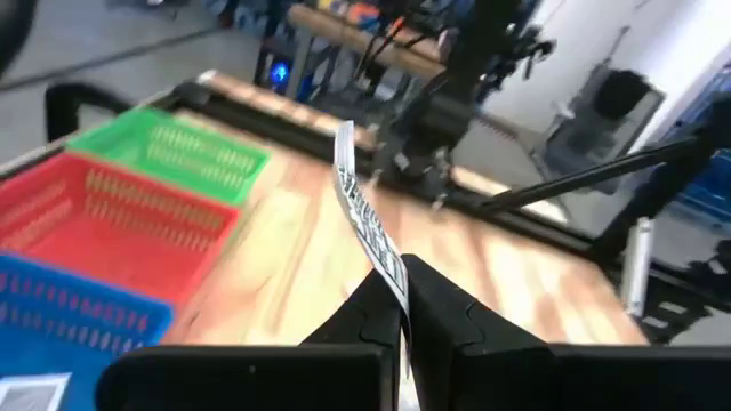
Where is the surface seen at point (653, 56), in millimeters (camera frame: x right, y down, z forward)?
(2804, -1495, 3585)

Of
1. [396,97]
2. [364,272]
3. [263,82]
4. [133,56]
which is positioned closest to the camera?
[364,272]

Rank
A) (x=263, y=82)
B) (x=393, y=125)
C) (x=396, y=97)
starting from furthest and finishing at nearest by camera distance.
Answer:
(x=396, y=97)
(x=263, y=82)
(x=393, y=125)

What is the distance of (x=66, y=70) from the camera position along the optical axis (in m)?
2.129

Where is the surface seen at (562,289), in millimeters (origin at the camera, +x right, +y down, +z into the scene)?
(276, 114, 521)

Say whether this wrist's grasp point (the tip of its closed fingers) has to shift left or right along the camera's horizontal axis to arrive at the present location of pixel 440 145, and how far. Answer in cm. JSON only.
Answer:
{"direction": "right", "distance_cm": 9.9}

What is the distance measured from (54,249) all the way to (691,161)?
2.456 feet

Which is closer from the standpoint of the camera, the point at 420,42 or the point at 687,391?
the point at 687,391

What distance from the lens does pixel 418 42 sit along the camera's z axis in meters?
1.873

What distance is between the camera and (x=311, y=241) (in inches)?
16.32

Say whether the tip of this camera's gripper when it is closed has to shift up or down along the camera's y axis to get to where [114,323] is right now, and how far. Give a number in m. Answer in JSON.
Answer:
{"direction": "down", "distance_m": 0.054}

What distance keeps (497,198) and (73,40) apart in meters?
3.069

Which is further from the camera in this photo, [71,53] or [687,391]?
[71,53]

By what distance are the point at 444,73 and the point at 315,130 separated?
22.7cm

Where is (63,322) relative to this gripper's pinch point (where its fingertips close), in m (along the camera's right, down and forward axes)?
(-0.205, 0.054, 0.125)

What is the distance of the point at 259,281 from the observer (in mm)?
343

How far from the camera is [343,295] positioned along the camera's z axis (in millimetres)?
367

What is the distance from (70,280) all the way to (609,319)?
59.6 cm

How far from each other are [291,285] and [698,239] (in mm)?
4384

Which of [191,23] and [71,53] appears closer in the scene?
[71,53]

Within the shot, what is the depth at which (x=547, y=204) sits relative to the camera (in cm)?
76.3

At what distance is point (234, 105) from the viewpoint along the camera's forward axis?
0.587m

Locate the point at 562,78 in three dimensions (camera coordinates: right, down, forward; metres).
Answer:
(2.077, -1.396, 3.917)

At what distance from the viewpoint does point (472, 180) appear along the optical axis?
71.9 centimetres

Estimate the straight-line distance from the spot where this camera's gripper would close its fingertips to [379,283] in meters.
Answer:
0.027

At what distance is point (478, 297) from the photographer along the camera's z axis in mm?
441

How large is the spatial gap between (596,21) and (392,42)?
3119mm
